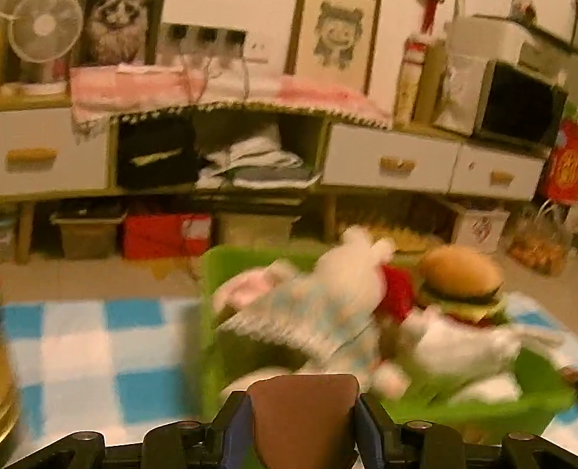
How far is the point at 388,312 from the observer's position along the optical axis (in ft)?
1.07

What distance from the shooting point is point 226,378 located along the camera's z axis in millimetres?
257

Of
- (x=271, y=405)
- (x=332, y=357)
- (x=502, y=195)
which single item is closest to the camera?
(x=271, y=405)

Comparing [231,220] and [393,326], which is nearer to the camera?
[393,326]

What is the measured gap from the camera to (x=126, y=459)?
0.09 metres

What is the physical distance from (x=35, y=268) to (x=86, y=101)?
431mm

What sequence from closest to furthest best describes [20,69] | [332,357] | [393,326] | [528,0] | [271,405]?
[271,405], [332,357], [393,326], [20,69], [528,0]

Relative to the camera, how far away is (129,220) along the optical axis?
3.678ft

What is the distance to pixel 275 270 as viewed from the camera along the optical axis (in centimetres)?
28.9

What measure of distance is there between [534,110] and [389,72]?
52.9 cm

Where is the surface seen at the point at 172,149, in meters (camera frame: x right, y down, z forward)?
(-0.277, -0.208, 1.085)

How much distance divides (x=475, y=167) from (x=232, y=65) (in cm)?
84.6

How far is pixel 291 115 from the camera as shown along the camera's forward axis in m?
1.32

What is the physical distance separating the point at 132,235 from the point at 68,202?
0.618ft

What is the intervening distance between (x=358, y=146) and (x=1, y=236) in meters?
0.97

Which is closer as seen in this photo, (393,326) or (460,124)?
(393,326)

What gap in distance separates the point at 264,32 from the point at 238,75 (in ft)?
0.79

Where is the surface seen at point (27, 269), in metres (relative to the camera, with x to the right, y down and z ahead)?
(-0.655, 0.069, 1.041)

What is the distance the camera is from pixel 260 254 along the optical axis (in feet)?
1.34

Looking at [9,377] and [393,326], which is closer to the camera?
[9,377]

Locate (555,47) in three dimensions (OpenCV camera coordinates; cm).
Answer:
(91.8, -69.4, 136.4)

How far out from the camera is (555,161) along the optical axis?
1.67 m

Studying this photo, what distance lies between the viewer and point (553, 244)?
155.6 centimetres
